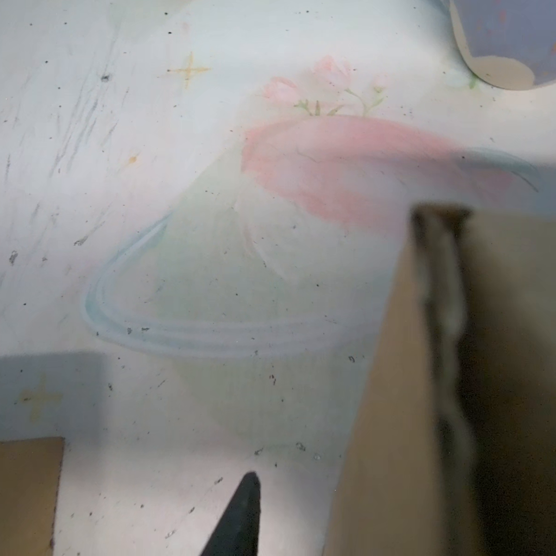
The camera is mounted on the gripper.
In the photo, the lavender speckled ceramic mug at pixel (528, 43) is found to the right of the gripper.
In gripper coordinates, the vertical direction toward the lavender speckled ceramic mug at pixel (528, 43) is up.
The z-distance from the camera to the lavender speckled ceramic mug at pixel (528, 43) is 6.3 inches.
